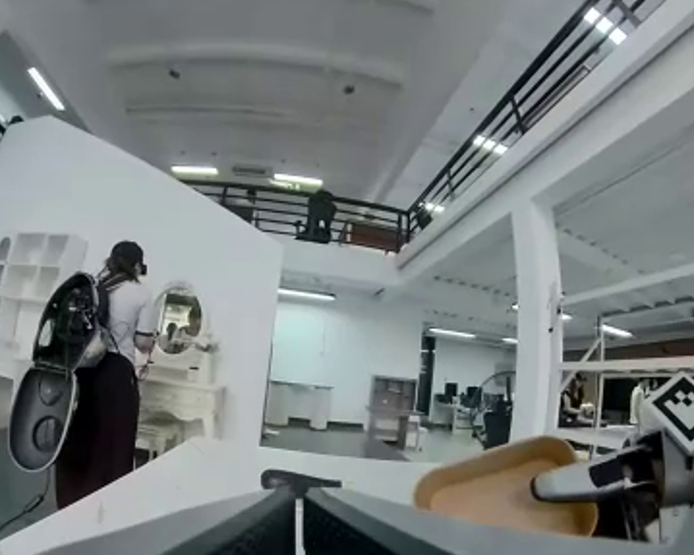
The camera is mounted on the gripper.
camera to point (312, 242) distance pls 13.6ft
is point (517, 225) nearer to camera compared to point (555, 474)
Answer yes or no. No
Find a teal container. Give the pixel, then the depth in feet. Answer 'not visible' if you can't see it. not visible
